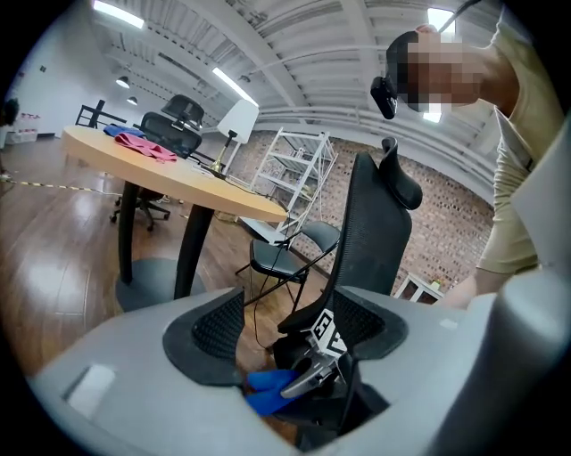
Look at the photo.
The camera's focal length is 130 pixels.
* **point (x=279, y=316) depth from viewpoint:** 88.6 centimetres.
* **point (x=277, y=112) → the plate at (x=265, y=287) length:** Plate not found.
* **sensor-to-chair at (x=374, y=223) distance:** 34.9 centimetres.
